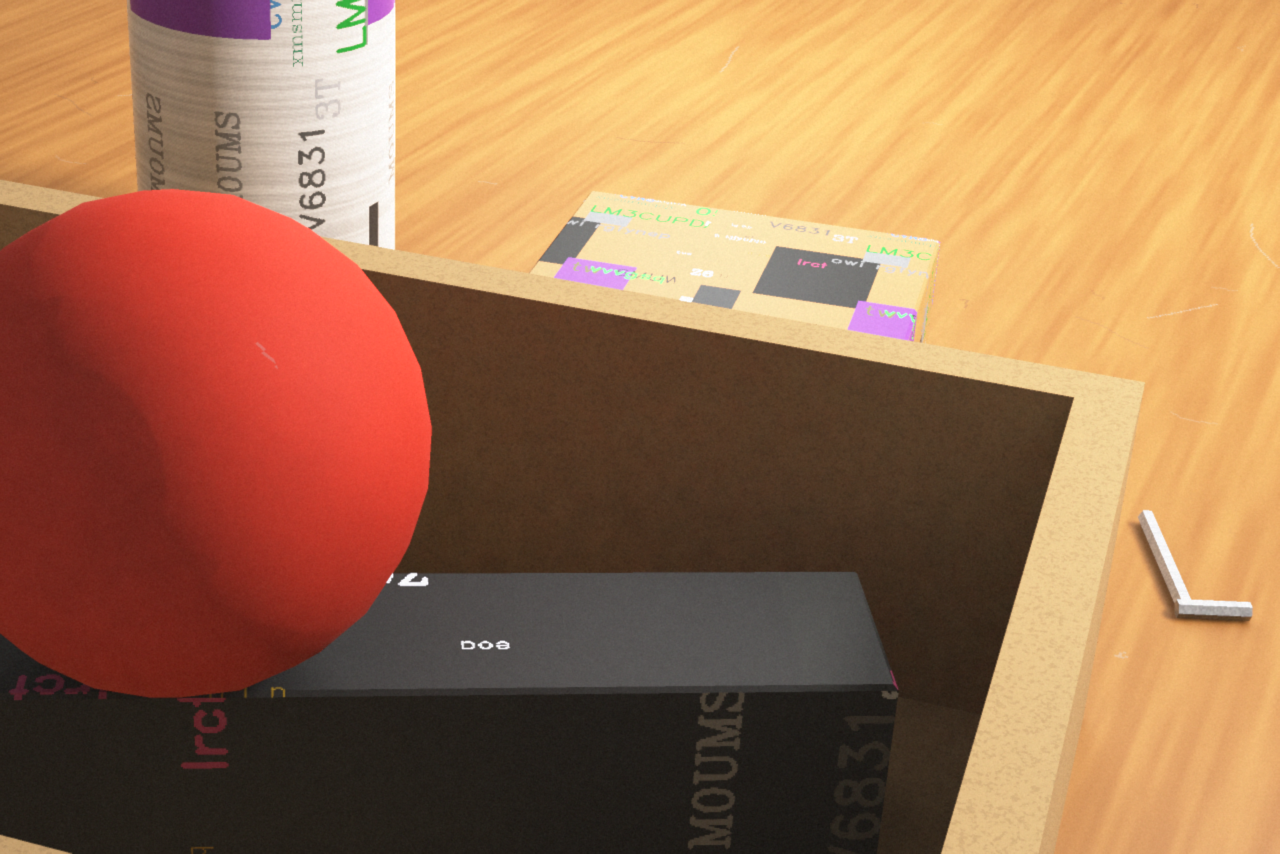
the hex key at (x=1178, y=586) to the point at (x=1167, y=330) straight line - 14.7 cm.
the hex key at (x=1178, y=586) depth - 46.7 cm.
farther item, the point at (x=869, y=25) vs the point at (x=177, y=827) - The point at (x=869, y=25).
